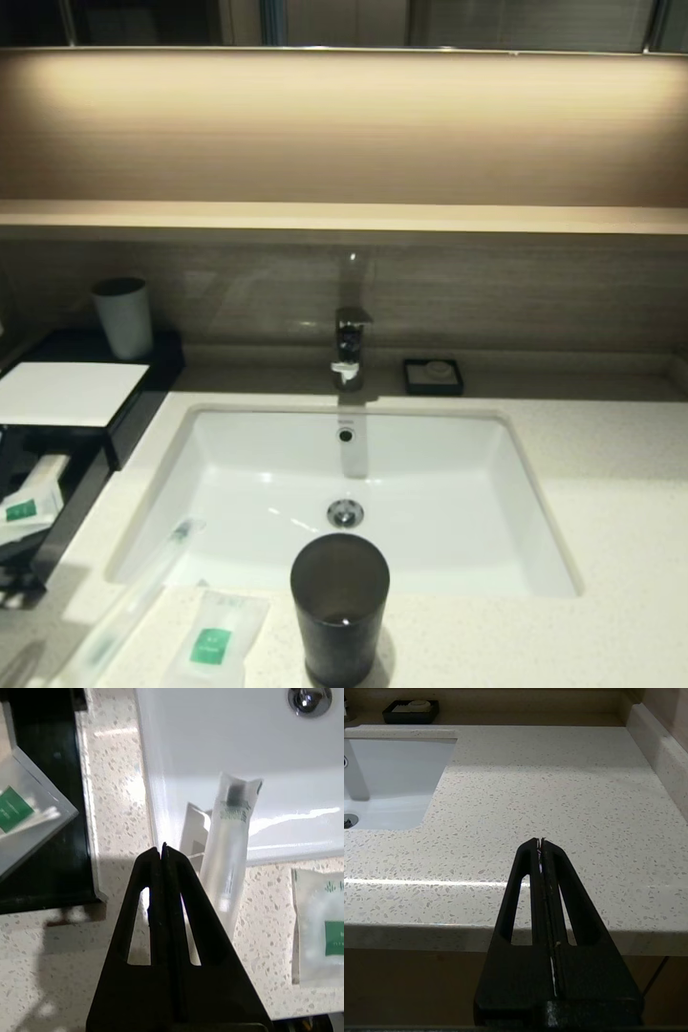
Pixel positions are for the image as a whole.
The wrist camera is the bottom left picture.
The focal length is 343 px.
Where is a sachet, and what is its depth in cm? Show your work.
Location: (335, 927)
Edges: (334, 872), (341, 985)
Apparent size = √((341 - 334)² + (985 - 872)²) = 113 px
Actual size ≈ 9.0 cm
Distance from the camera = focal length · actual size / apparent size = 343 · 9.0 / 113 = 27.3 cm
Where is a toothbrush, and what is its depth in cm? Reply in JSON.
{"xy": [227, 856], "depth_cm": 27.6}
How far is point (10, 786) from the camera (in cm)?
26.8
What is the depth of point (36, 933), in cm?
28.4
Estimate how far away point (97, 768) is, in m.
0.29
